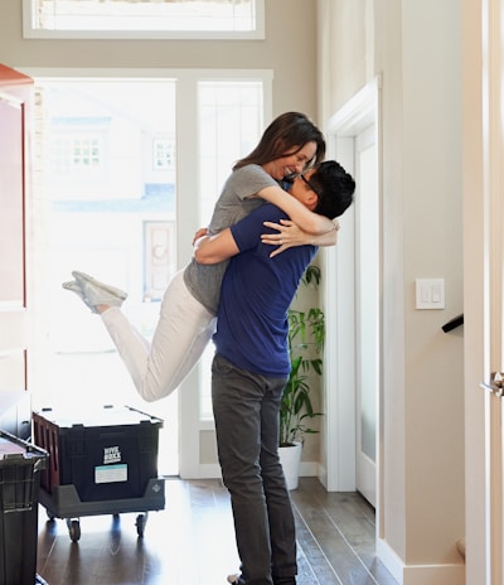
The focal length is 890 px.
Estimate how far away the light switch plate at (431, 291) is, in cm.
320.9
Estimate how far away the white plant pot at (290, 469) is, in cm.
476.6
